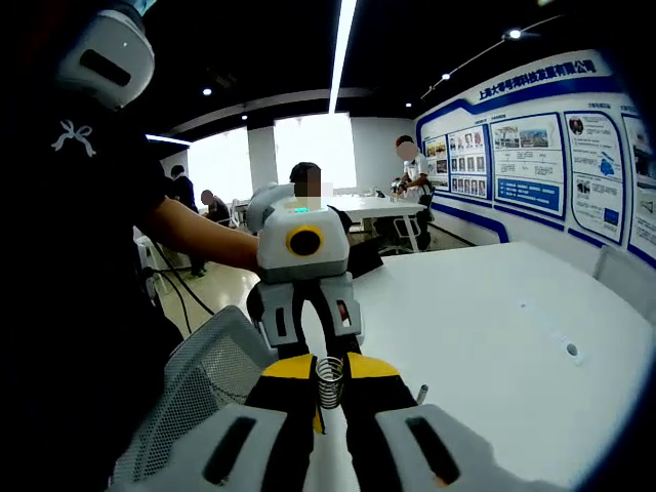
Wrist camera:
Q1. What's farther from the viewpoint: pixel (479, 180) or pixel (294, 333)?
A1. Pixel (479, 180)

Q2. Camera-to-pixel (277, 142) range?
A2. 13.7 feet

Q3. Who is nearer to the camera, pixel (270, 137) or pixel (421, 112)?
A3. Pixel (421, 112)

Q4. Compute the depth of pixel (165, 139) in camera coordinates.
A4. 11.2 feet

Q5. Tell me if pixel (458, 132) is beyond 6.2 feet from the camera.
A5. Yes

